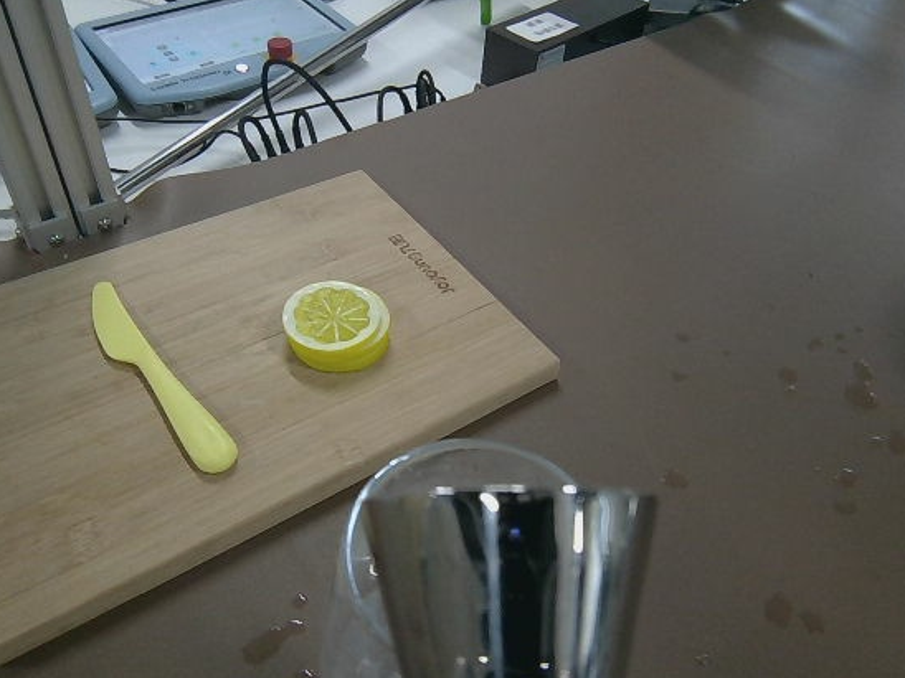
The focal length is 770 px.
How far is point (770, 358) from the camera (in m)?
0.503
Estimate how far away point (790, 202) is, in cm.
62.9
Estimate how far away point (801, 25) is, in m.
0.873
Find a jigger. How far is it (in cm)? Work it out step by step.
Location: (509, 566)
Opposite edges: (382, 594), (636, 594)
Size in the image = 636 - 382 = 254 px
Physical size ≈ 3.9 cm
Depth = focal length · physical size / size in the image = 770 · 3.9 / 254 = 11.8 cm
